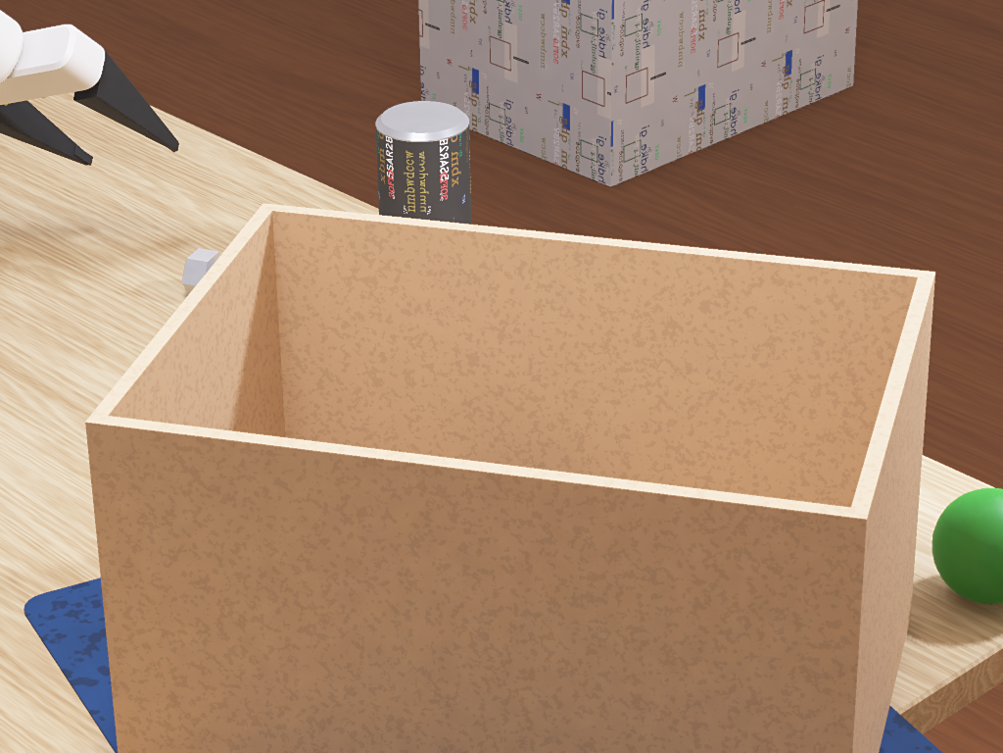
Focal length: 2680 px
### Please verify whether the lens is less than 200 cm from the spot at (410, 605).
yes

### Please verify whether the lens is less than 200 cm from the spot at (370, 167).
no

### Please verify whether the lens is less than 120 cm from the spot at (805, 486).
no

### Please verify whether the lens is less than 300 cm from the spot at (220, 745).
yes

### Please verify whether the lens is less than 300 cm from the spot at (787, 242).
no

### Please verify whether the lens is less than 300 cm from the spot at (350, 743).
yes

